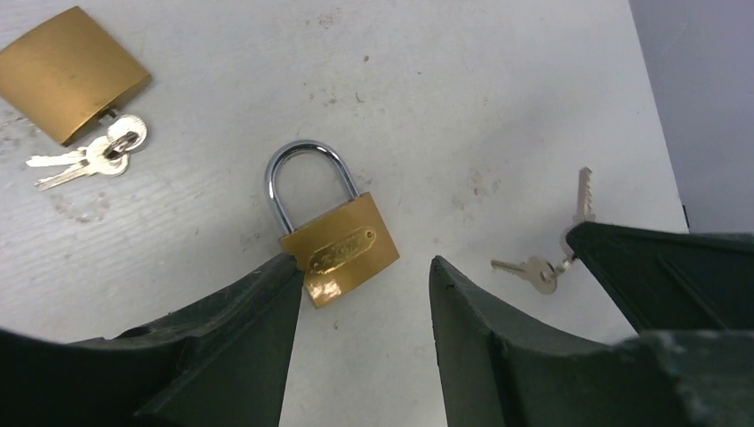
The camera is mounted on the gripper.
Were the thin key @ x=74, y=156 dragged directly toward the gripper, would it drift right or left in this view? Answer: right
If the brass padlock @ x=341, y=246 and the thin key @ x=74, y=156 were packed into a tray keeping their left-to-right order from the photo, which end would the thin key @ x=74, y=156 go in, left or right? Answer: left
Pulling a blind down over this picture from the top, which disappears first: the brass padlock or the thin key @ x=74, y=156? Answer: the thin key
